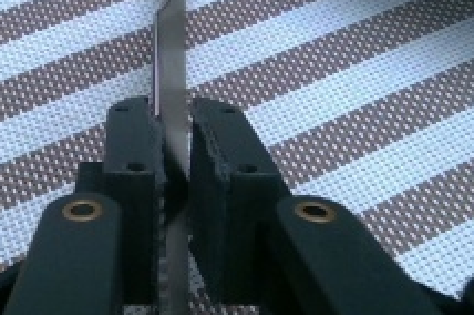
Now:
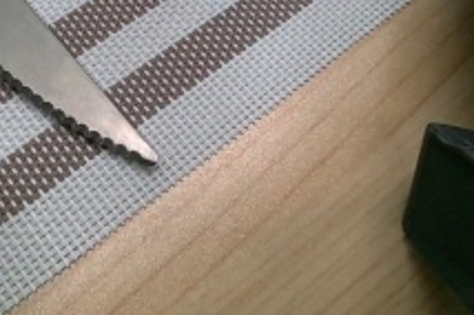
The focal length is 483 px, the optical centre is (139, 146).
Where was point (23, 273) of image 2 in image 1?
out of view
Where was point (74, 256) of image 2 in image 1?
out of view
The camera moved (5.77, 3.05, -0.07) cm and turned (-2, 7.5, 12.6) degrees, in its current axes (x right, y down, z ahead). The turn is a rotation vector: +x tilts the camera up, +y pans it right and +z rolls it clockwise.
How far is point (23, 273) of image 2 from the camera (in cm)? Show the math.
Match in image 1: out of view, so can't triangulate
Depth ≈ 9.2 cm
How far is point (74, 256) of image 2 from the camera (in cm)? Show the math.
Match in image 1: out of view, so can't triangulate
Depth ≈ 9.3 cm
